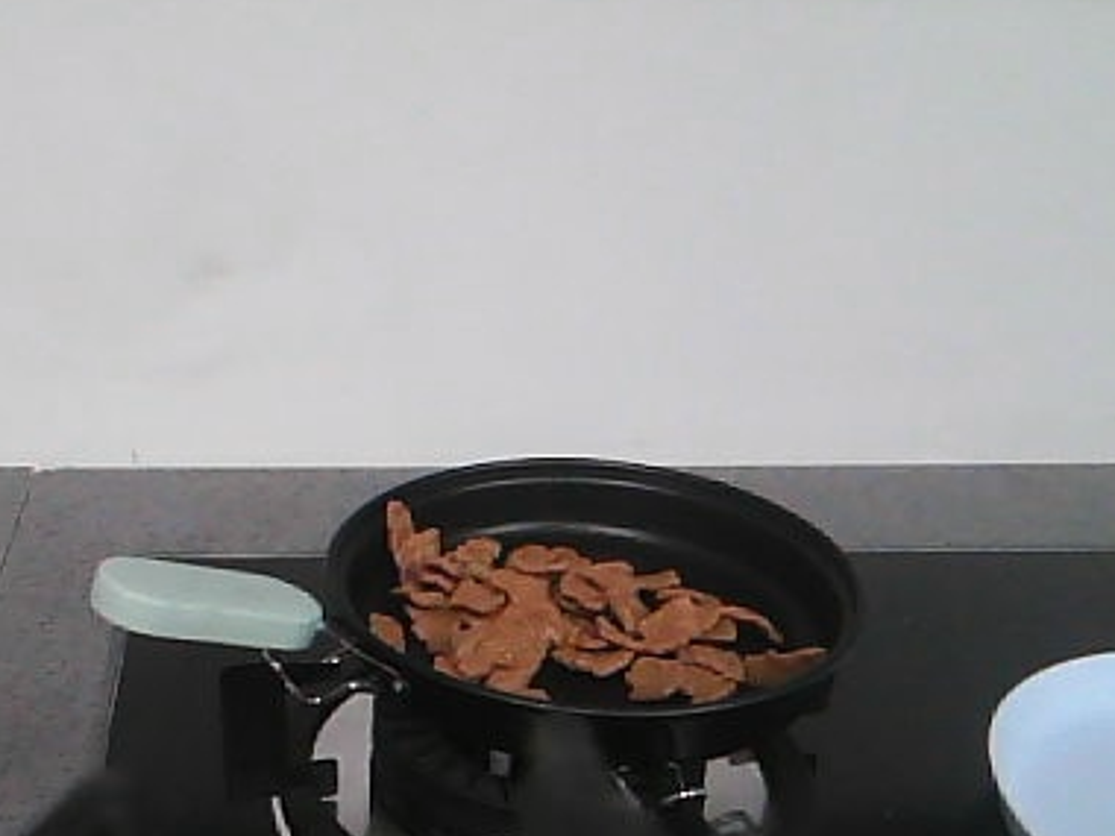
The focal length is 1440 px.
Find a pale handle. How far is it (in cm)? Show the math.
Pixel: (145, 596)
Edge pixels: (91, 590), (321, 618)
Size in pixels = √((321 - 91)² + (618 - 590)²) = 232 px
Actual size ≈ 6.5 cm
Distance from the camera = focal length × actual size / size in pixels = 1440 × 6.5 / 232 = 40.3 cm
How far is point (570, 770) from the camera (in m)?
0.121
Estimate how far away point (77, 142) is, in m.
0.642
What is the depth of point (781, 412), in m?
0.729
